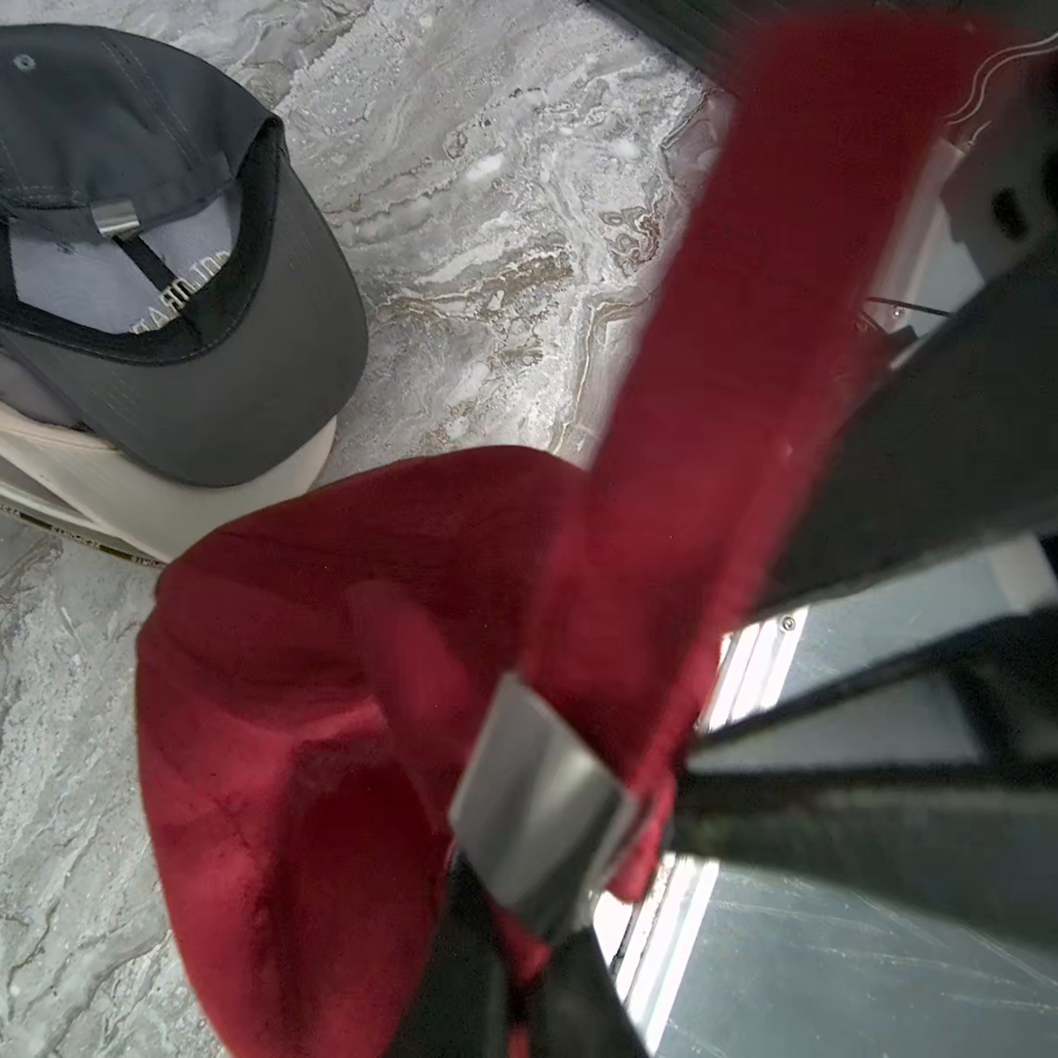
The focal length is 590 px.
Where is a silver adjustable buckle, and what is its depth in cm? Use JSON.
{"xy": [542, 813], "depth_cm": 7.3}
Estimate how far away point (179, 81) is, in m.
0.321
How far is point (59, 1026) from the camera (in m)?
0.329
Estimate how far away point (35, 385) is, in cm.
28.0
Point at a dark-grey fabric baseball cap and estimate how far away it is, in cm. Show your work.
Pixel: (54, 178)
Edges: (7, 353), (211, 66)
Apparent size = √((211 - 7)² + (353 - 66)²) = 352 px
Physical size ≈ 18.0 cm
Depth = focal length × physical size / apparent size = 590 × 18.0 / 352 = 30.2 cm
